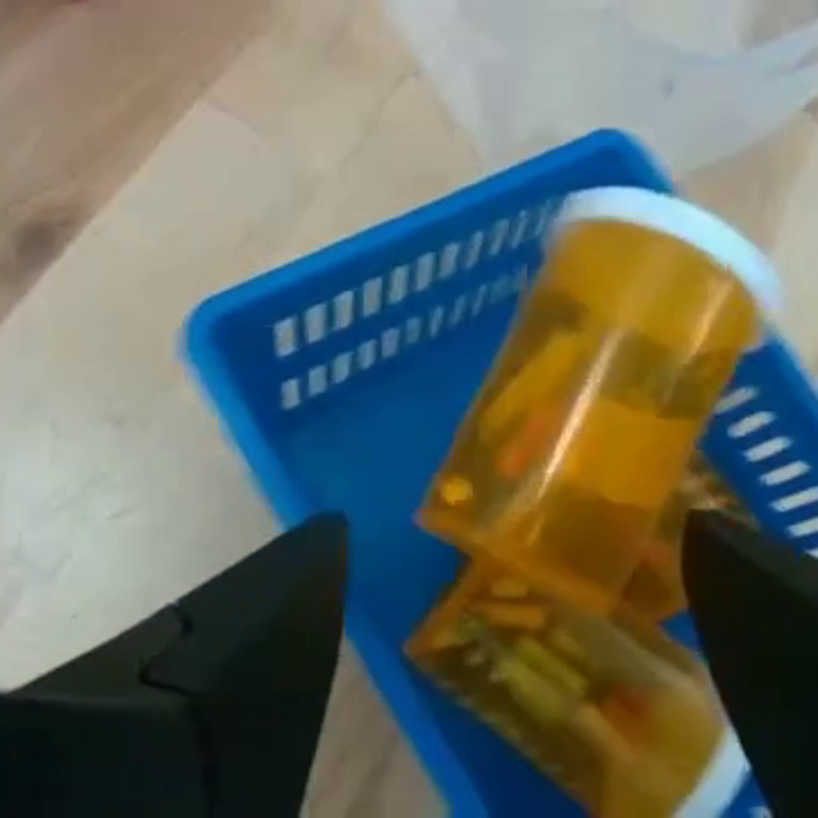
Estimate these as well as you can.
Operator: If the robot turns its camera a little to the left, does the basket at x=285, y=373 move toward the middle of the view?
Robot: Yes
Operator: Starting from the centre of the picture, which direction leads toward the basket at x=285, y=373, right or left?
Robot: Left
